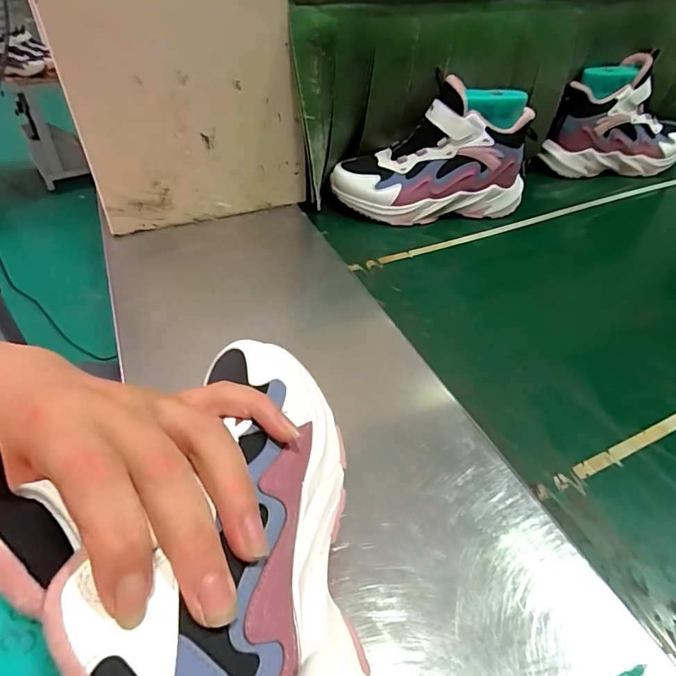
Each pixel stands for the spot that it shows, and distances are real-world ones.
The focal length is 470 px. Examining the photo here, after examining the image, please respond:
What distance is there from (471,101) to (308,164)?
0.217m

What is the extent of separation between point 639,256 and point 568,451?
0.953 metres

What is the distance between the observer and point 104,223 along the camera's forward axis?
52.7 cm

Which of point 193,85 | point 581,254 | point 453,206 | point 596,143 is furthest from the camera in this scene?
point 581,254

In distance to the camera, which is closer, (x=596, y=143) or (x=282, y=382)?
(x=282, y=382)

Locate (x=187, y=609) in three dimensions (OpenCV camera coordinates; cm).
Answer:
(-4.7, 8.5, 14.6)

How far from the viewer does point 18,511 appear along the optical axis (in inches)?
5.56

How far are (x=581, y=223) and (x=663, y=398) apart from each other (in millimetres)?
502

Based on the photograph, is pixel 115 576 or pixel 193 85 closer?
pixel 115 576

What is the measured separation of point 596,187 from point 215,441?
0.788m

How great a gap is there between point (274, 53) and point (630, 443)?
0.493 meters

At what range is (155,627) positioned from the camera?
0.139 m

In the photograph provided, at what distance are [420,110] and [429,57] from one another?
0.061 m

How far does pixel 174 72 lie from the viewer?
0.455 metres

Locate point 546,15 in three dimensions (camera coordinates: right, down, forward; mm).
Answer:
(260, -401, 579)

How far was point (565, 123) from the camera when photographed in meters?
0.706

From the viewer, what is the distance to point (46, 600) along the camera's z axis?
0.129 m

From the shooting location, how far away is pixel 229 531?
16.7 cm

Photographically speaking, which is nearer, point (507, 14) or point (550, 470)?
point (550, 470)

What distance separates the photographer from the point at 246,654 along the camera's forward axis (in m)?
0.153

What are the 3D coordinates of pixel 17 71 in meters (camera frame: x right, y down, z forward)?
(-1.394, -1.156, 2.019)

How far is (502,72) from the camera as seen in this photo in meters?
0.610

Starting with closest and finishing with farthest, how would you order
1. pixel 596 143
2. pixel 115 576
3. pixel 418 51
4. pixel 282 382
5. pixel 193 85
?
pixel 115 576, pixel 282 382, pixel 193 85, pixel 418 51, pixel 596 143
